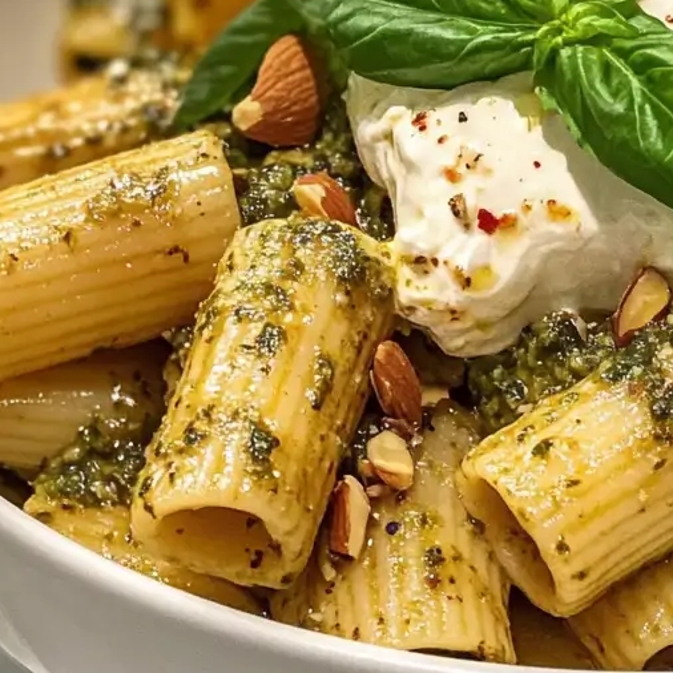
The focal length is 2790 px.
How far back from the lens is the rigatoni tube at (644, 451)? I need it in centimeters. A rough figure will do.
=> ~36 cm
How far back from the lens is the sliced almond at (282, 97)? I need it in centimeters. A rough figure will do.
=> ~40 cm
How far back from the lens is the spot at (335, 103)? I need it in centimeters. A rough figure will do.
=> ~41 cm
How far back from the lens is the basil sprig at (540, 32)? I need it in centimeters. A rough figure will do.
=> ~38 cm
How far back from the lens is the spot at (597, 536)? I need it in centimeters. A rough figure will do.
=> ~35 cm
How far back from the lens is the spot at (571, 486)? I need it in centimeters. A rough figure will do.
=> ~36 cm
